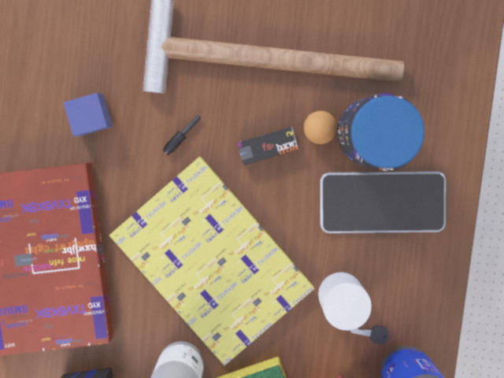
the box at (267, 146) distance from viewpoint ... 96.9 cm
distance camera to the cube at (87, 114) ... 94.7 cm
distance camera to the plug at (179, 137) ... 97.7 cm
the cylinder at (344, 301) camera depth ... 93.3 cm
